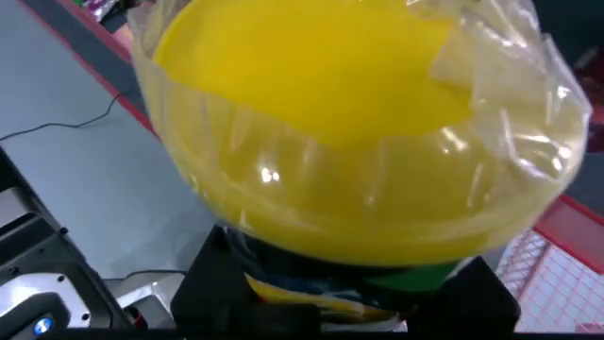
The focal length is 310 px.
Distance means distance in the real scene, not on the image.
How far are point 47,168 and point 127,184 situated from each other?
36.6 centimetres

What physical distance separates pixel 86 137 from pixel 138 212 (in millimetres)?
474

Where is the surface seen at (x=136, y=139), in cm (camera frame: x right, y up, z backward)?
(-70.7, 14.2, -134.6)

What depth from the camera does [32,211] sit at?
1.389 feet

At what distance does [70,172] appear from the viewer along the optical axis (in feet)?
4.255

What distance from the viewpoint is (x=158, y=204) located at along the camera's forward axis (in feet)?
3.982

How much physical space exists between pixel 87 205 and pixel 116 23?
70.7cm

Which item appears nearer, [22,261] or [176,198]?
[22,261]

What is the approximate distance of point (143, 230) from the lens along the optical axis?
46.38 inches

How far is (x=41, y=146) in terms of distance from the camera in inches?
53.22

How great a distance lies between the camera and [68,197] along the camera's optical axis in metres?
1.245

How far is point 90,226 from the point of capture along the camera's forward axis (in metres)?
1.194

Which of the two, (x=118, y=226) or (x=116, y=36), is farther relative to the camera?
(x=118, y=226)

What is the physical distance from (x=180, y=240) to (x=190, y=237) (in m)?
0.037

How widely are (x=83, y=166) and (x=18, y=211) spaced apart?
3.435 feet

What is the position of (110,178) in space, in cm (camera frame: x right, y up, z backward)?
(-77.7, -2.8, -128.0)

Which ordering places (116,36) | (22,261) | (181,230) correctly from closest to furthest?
(22,261) < (116,36) < (181,230)

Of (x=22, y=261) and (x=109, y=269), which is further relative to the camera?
(x=109, y=269)

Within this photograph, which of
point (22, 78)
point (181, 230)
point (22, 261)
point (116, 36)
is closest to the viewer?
point (22, 261)

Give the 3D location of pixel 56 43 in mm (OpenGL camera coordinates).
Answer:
(-1268, 669, -1617)

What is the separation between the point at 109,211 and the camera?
1218 mm

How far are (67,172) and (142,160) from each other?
0.313 metres

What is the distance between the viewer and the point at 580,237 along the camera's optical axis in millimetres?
243
